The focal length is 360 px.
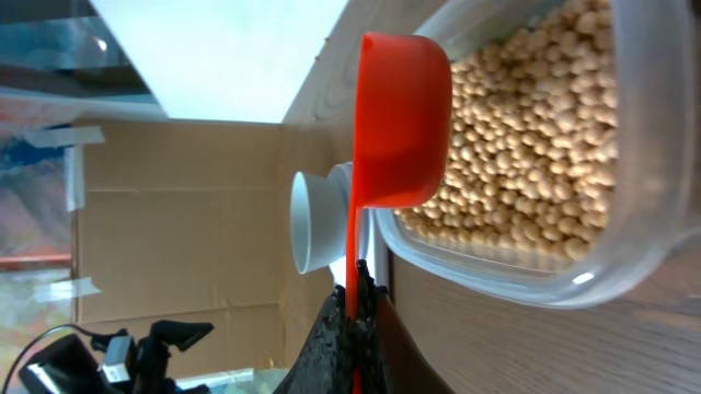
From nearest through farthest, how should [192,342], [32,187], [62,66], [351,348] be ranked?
[351,348]
[192,342]
[62,66]
[32,187]

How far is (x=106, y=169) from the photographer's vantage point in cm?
104.0

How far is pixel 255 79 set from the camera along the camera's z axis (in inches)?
31.36

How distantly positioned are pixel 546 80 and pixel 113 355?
544 millimetres

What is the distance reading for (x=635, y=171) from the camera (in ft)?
0.266

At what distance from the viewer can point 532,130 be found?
0.150m

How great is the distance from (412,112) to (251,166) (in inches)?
44.29

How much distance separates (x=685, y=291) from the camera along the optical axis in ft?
0.438

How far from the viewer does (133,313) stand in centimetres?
105.9

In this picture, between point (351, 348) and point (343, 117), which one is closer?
point (351, 348)

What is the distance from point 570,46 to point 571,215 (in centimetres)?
6.2

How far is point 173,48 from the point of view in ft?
2.145

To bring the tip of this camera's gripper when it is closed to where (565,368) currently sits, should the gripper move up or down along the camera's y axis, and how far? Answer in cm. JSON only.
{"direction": "down", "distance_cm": 5.5}

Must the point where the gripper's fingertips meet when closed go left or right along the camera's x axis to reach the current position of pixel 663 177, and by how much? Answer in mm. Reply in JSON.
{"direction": "right", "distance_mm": 71}

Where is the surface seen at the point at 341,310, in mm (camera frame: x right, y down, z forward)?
(-1, 29, 88)

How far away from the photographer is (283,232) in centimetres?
116.7

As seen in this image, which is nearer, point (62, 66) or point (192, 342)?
point (192, 342)

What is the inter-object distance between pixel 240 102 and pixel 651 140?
0.974 metres

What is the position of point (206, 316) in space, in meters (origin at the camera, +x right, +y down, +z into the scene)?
(-0.443, 0.385, 1.115)

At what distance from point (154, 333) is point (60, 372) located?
113 millimetres

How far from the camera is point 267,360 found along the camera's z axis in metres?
1.165

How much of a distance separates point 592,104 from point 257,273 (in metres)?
1.147

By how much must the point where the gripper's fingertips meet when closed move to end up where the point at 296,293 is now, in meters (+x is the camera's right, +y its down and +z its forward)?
(-0.133, 0.225, 0.837)

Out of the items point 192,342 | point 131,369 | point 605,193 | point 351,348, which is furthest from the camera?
point 192,342

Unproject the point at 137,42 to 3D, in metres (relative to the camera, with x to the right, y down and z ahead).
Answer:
(-0.377, -0.275, 0.633)

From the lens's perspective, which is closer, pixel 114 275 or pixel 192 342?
pixel 192 342

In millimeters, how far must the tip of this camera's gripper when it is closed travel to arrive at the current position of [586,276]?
66
